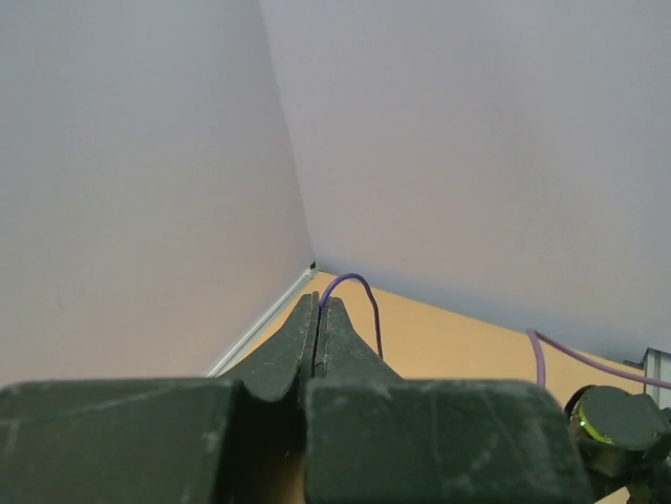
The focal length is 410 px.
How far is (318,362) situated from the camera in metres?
0.086

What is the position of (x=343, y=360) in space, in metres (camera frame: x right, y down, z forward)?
(0.001, 0.021, 0.086)

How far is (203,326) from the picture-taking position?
2.646 feet

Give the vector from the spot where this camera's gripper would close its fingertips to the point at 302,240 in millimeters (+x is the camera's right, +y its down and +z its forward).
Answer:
(-84, -58, 874)

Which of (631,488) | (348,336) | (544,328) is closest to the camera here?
(348,336)

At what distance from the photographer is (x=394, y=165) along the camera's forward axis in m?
0.793

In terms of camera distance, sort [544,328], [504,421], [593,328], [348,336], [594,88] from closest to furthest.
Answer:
[504,421], [348,336], [594,88], [593,328], [544,328]

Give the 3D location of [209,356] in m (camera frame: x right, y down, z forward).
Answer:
(-0.266, 0.202, 0.841)

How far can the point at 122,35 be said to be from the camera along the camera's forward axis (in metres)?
0.539

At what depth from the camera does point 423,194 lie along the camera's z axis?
2.614ft

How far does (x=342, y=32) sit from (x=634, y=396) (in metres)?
0.655

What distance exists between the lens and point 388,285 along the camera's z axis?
3.269 ft

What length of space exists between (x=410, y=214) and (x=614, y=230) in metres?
0.354

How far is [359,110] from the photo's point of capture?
76.3 cm

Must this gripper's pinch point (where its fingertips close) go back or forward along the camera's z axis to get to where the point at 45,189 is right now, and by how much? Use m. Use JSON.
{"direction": "forward", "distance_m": 0.358}

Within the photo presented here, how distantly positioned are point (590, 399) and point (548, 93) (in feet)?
1.424

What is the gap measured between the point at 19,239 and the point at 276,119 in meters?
0.498

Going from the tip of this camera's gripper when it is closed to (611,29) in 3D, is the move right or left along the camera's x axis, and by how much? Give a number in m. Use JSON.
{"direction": "right", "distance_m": 0.348}

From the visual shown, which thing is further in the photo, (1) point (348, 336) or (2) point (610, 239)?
(2) point (610, 239)

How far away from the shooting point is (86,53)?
1.670ft

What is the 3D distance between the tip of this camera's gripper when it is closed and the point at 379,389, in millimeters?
117

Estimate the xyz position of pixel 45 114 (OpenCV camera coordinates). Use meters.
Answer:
(-0.352, -0.172, 0.488)

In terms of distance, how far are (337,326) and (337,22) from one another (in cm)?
71.1

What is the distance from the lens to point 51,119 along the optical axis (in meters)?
0.494

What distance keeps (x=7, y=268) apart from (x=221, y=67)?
436 millimetres

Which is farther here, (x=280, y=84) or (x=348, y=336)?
(x=280, y=84)
